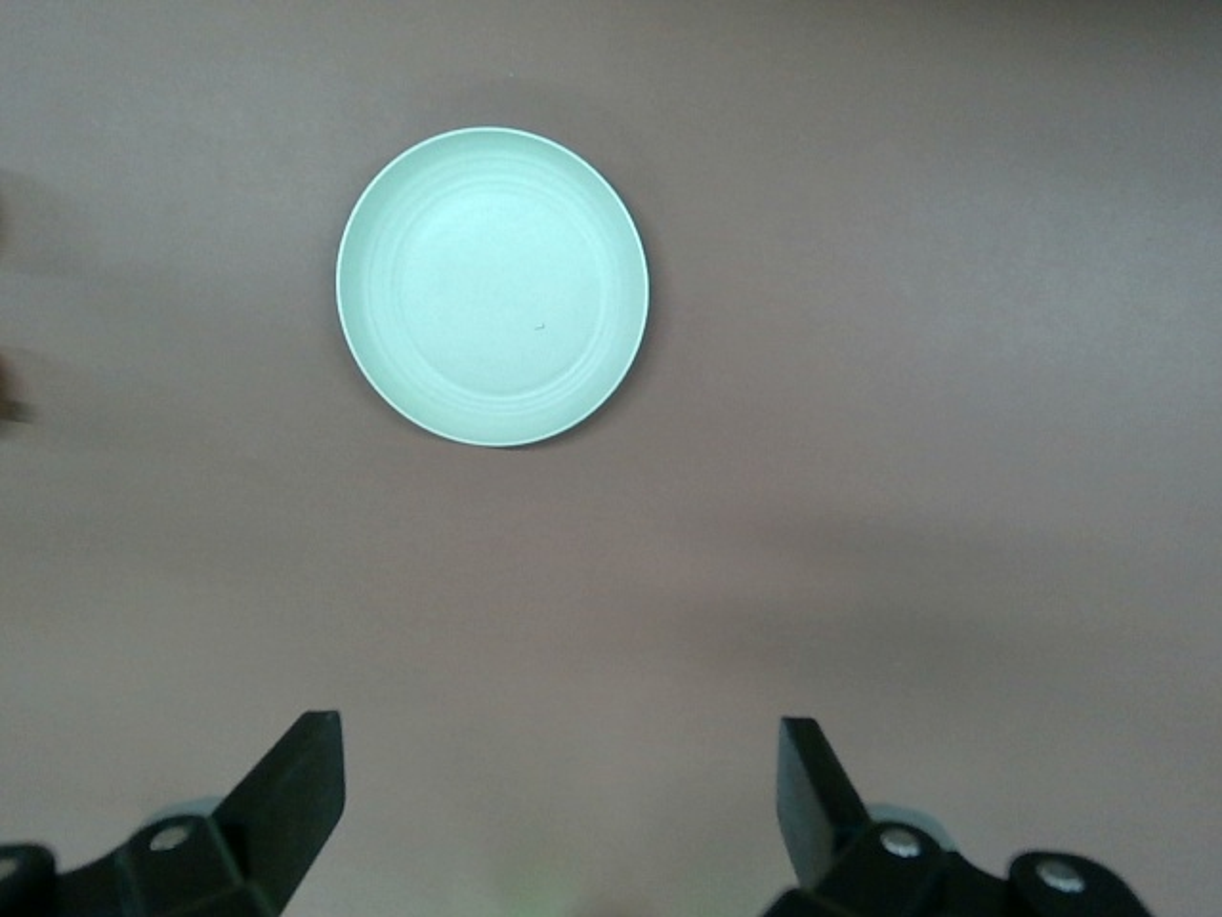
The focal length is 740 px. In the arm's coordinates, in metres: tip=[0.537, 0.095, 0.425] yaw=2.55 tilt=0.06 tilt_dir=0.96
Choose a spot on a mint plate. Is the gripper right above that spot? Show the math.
Mint plate: pixel (495, 287)
Going straight down, the gripper lands at: (597, 444)
Gap right in the image ~ -0.074 m
Gap up in the image ~ 0.121 m
Image right, in the arm's axes = (cos(yaw), sin(yaw)) = (cos(2.55), sin(2.55)) = (-0.830, 0.558)
Image up, in the arm's axes = (-sin(yaw), cos(yaw)) = (-0.558, -0.830)
Move = gap right * image right + gap up * image up = -0.074 * (-0.830, 0.558) + 0.121 * (-0.558, -0.830) = (-0.006, -0.142) m
Goal = tip + move = (0.537, 0.095) + (-0.006, -0.142) = (0.531, -0.047) m
Distance to move = sqrt((-0.006)**2 + (-0.142)**2) = 0.142 m
Lined up (within 0.02 m)? 0.142 >= 0.02, so no
